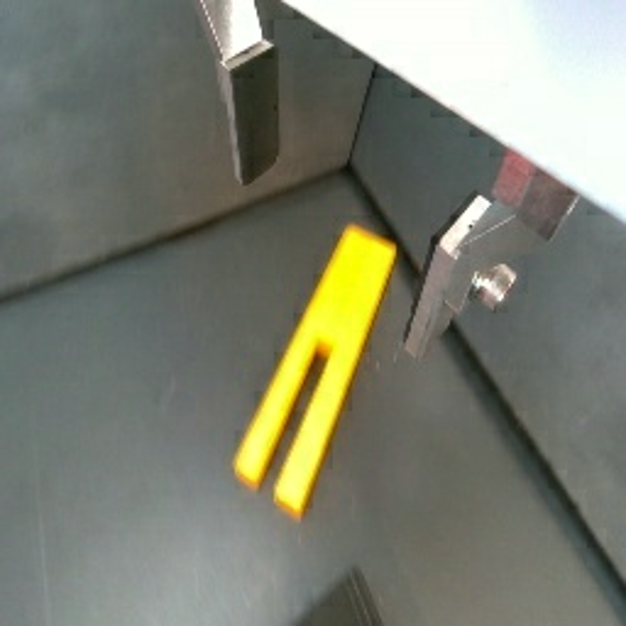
Looking at this photo, what's the depth of the point at (x=130, y=382)? Round it. Use a full sentence.

The point at (x=130, y=382) lies at roughly 9 in from the camera.

Report the depth value at the point at (x=375, y=260). Round it. Use a full sentence.

From where the picture was taken, the point at (x=375, y=260) is about 10 in away.

Distance of the point at (x=59, y=174) from the lens? Round it. Use a full sentence.

The distance from the camera to the point at (x=59, y=174) comes out to 10 in.

Checking: how far is the point at (x=169, y=585) from my camera right now? Round it. Use a full sentence.

The distance from the camera to the point at (x=169, y=585) comes out to 7 in.

How far does the camera sit from the point at (x=111, y=40)? Round it. Use a full sentence.

The distance from the camera to the point at (x=111, y=40) is 10 in.

the depth at the point at (x=573, y=277)? Round it. Use a full sentence.

Along the camera's viewing axis, the point at (x=573, y=277) is 8 in out.

